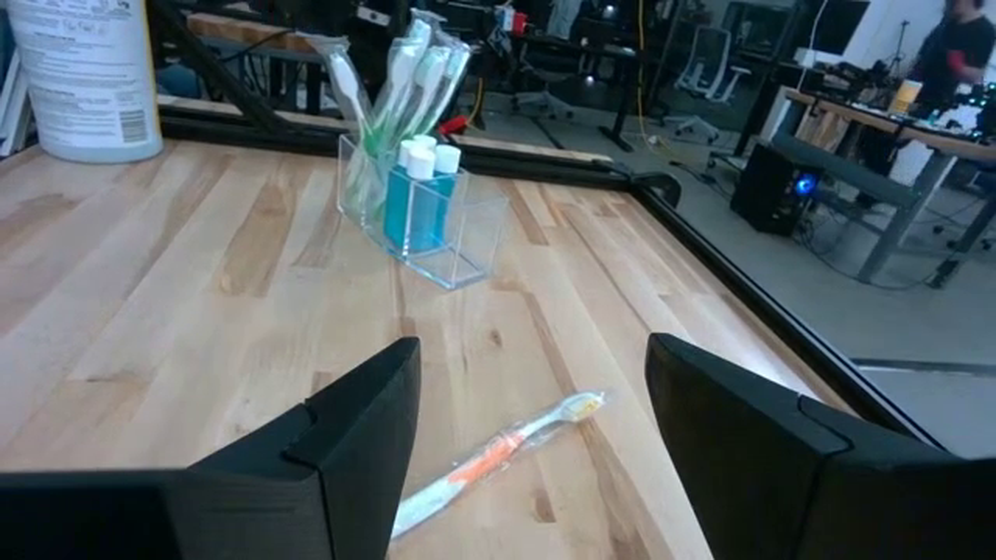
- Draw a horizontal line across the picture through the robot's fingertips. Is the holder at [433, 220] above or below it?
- Above
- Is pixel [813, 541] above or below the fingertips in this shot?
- Below
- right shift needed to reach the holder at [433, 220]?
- No
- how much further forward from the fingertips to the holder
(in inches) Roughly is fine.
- 14 inches
